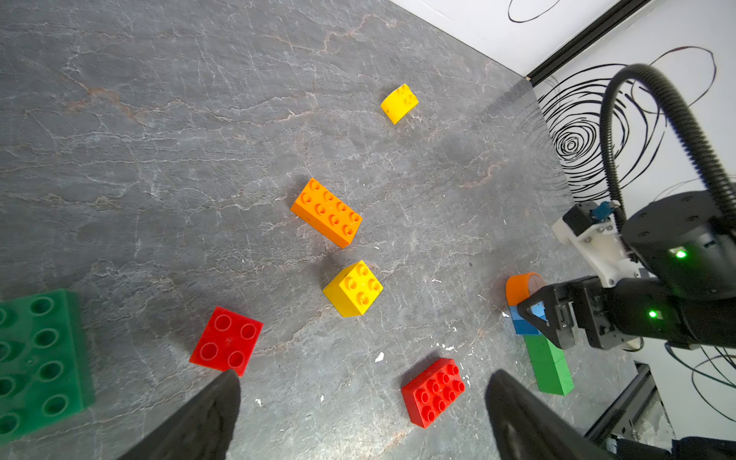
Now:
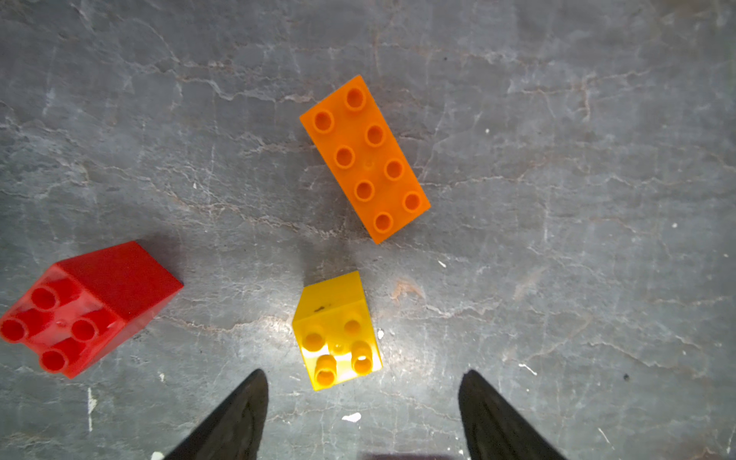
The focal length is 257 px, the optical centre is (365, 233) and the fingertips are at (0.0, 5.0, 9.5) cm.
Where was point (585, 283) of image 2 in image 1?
[432, 230]
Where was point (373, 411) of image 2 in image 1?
[388, 346]
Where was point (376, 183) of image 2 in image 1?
[337, 216]
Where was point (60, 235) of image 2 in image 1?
[160, 332]
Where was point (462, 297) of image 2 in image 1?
[393, 259]
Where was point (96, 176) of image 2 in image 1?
[179, 280]
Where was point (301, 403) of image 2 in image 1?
[350, 366]
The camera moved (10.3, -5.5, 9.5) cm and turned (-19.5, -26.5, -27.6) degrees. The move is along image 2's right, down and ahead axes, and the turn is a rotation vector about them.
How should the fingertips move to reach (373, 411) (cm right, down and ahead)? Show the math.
Match in image 1: (388, 346)
Lens distortion: small
Without the rotation = (388, 346) rotated by (19.5, 26.5, 27.6) degrees = (471, 287)
Parallax in y = 287 − 411 = -124 px
Pixels from centre = 287 − 233 = 54 px
Depth = (focal length × move down − pixels from centre × move ahead) / parallax = (257 × (-5.5) − 54 × 9.5) / (-124) = (-1413.5 − 513) / (-124) = -1926.5 / (-124) = 15.5 cm
Right of the camera ≈ 0.5 cm
Down from the camera ≈ 10.1 cm
From the fingertips = (right, down, depth) − fingertips = (0.5, 10.1, 15.5) − (0.0, 5.0, 9.5) = (0.5, 5.1, 6.0) cm
Between the fingers? no
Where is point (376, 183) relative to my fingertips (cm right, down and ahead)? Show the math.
Match in image 1: (337, 216)
Lens distortion: small
Without the rotation = (337, 216) rotated by (19.5, 26.5, 27.6) degrees = (497, 138)
Parallax in x = 497 − 376 = 121 px
Pixels from centre = 497 − 365 = 132 px
Depth = (focal length × move right − pixels from centre × move ahead) / parallax = (257 × 10.3 − 132 × 9.5) / 121 = (2647.1 − 1254) / 121 = 1393.1 / 121 = 11.5 cm
Right of the camera ≈ 0.5 cm
Down from the camera ≈ -2.1 cm
From the fingertips = (right, down, depth) − fingertips = (0.5, -2.1, 11.5) − (0.0, 5.0, 9.5) = (0.5, -7.1, 2.0) cm
Between the fingers? no
